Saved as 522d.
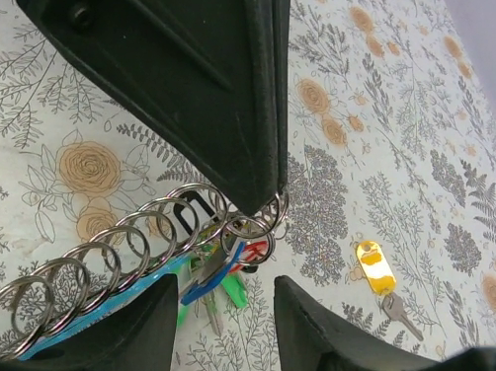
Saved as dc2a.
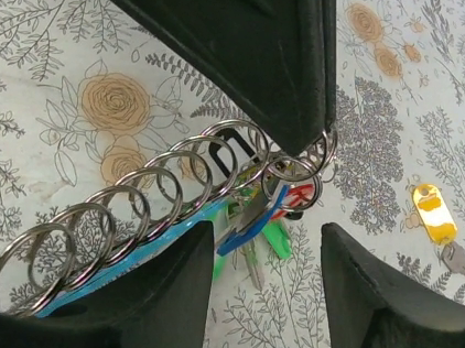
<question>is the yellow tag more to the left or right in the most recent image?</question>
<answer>Right.</answer>
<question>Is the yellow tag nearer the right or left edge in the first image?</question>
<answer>Right.</answer>
